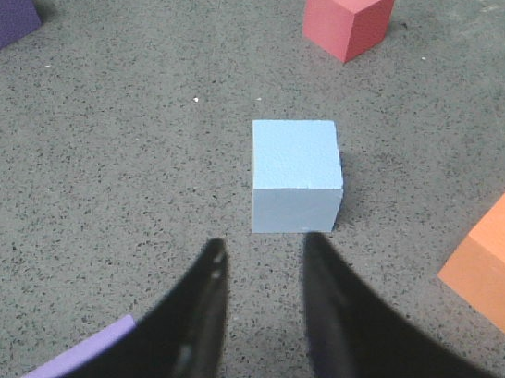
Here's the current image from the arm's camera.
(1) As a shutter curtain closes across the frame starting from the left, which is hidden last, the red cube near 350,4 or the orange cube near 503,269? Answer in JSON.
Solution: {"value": "the orange cube"}
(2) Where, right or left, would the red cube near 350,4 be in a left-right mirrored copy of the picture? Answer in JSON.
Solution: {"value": "left"}
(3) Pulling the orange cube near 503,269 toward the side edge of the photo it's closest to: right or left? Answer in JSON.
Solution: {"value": "right"}
